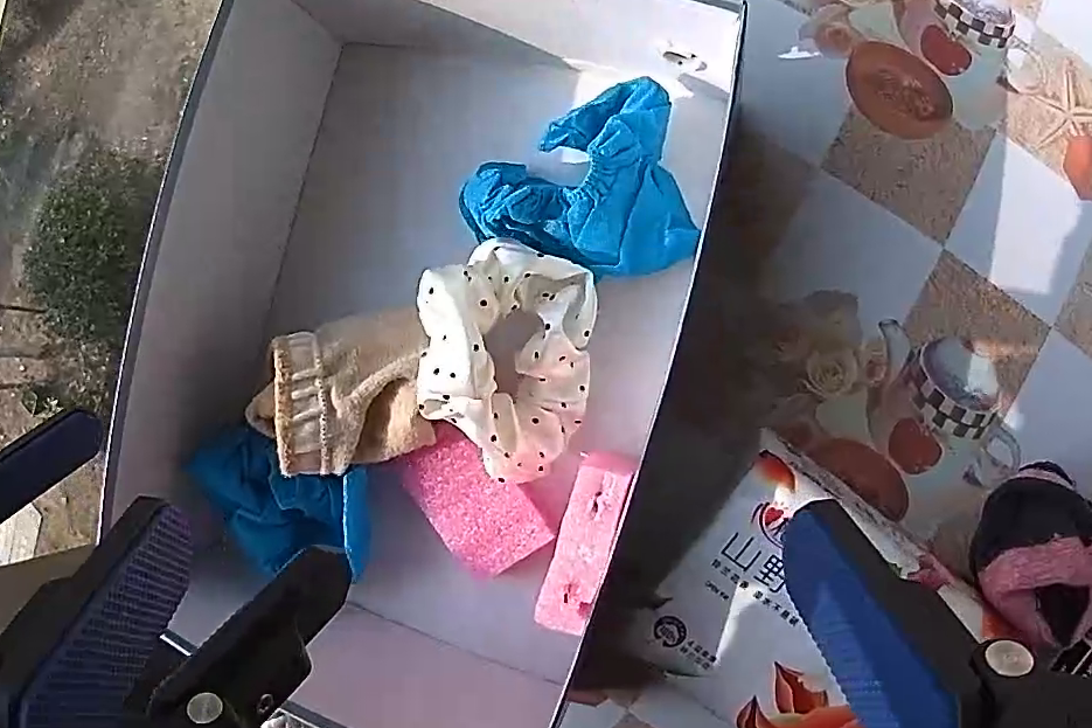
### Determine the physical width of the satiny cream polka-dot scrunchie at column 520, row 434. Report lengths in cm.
6.8cm

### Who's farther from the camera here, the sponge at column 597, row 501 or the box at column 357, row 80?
the box

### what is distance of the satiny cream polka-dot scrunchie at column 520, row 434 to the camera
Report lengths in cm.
28.1cm

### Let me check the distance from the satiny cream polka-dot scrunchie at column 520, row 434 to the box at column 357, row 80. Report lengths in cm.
19.6cm

